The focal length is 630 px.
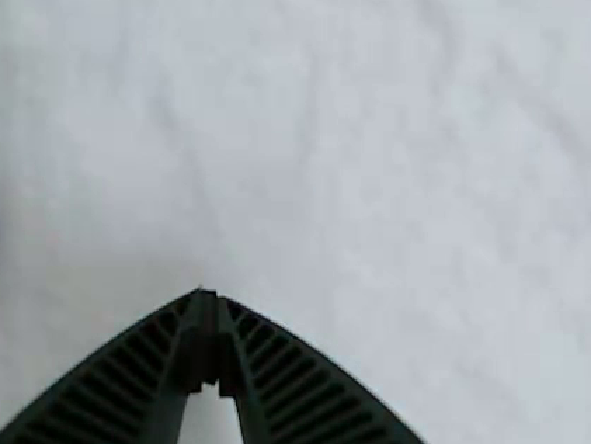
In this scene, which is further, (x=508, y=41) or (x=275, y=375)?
(x=508, y=41)

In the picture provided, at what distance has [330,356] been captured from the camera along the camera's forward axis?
13.3 centimetres

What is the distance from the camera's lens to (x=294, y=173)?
13.3cm

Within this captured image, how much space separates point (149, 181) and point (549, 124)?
0.083 meters

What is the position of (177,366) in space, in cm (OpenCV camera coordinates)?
(-2.0, 2.5, 10.7)

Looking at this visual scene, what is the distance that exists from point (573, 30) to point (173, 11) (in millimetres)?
81

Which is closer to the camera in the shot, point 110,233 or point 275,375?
point 275,375

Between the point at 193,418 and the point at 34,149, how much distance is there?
0.222ft

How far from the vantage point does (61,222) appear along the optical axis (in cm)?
13.5

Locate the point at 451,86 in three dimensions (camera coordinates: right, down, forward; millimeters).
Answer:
(32, -28, 132)

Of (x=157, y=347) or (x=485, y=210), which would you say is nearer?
(x=157, y=347)

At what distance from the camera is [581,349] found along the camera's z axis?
0.132 meters

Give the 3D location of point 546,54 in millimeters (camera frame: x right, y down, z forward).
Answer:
(50, -34, 132)

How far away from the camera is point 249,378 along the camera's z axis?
3.94 inches

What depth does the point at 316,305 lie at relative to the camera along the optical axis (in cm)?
13.4

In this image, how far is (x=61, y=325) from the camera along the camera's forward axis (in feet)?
0.444

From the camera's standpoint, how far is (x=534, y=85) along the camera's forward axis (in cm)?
13.2

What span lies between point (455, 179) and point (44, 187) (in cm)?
8.8

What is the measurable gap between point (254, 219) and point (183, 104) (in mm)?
29

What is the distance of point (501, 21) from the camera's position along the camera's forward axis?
0.132 metres

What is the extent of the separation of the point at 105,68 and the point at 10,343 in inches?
2.51
